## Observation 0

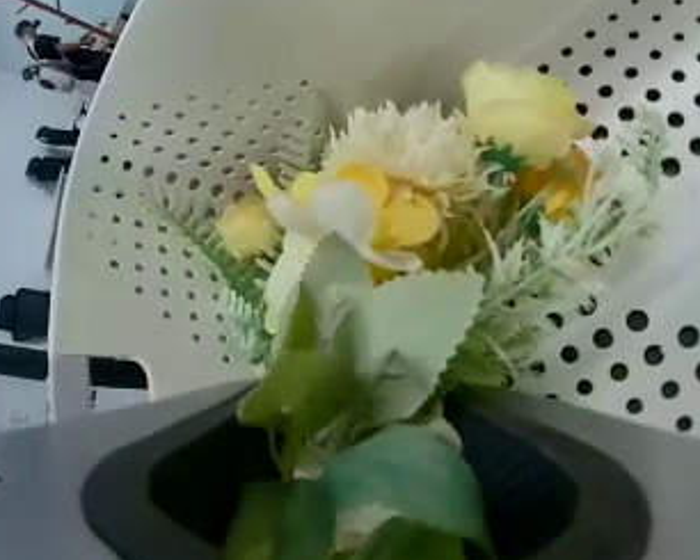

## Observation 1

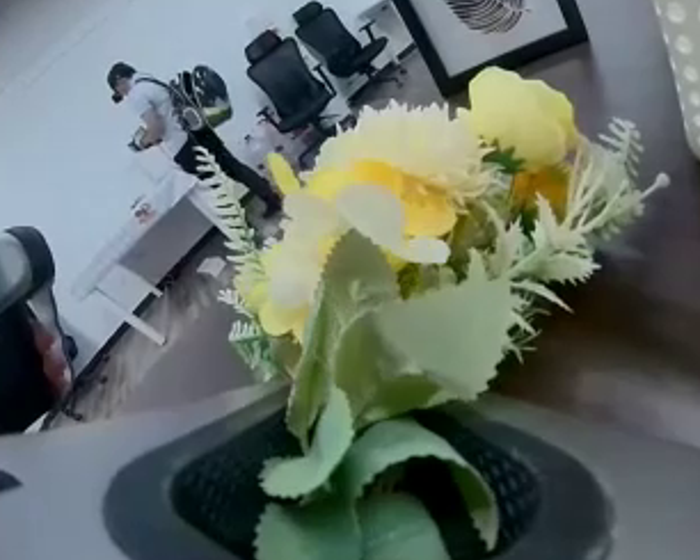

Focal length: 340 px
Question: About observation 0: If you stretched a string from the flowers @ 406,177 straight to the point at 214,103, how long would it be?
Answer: 8.3 cm.

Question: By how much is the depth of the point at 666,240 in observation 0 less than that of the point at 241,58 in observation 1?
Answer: 268.1 cm.

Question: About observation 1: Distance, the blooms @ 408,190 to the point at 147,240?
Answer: 321.1 cm.

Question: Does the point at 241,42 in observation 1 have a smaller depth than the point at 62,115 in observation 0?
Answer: Yes.

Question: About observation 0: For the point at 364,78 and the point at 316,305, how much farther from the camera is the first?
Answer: 2.4 cm.

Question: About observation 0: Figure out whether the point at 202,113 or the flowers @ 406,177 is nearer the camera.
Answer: The flowers @ 406,177.

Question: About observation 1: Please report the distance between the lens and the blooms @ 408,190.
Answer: 9.6 cm.

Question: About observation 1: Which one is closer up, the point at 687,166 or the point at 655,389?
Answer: The point at 655,389.

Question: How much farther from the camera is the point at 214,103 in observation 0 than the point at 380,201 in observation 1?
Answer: 2.7 cm.

